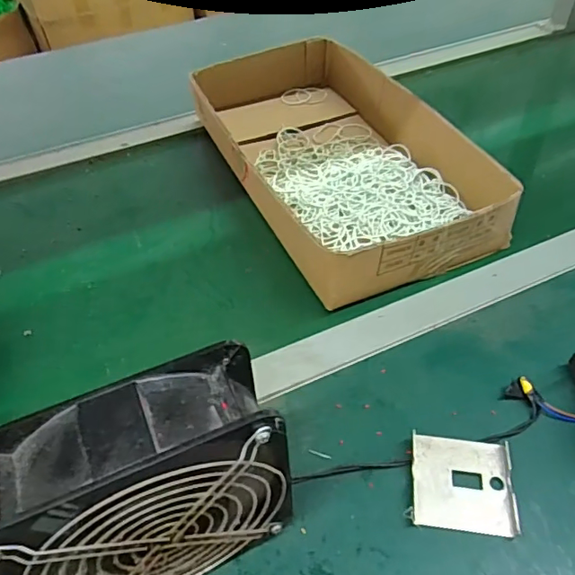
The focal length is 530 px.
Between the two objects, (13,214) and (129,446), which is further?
(13,214)

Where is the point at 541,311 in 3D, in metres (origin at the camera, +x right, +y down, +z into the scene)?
(0.236, 0.022, 0.489)

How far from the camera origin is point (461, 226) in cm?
48.7

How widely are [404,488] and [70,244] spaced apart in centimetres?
44.3

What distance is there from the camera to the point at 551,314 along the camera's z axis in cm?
48.6

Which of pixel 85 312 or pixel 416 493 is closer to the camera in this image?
pixel 416 493

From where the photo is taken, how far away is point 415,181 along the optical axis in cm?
61.4

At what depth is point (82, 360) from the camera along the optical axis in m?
0.475

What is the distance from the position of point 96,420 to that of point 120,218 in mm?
419

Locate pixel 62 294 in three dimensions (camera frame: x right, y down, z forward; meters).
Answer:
(-0.232, 0.007, 0.541)

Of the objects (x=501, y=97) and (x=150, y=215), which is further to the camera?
(x=501, y=97)

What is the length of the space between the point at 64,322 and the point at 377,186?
36.6 cm

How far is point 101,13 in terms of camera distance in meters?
2.023

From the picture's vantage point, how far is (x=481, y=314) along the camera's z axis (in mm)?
488

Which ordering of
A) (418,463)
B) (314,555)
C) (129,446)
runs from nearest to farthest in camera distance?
1. (129,446)
2. (314,555)
3. (418,463)

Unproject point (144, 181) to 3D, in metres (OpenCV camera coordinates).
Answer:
(-0.185, -0.137, 0.680)

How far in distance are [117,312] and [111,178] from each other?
24.9cm

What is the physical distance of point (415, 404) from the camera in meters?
0.419

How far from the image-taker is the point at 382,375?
17.35 inches

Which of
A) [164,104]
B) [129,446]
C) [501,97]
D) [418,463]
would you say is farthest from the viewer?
[164,104]

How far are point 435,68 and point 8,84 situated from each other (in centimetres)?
75.4

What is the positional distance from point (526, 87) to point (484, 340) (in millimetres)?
558

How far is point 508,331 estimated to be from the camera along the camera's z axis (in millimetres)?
473
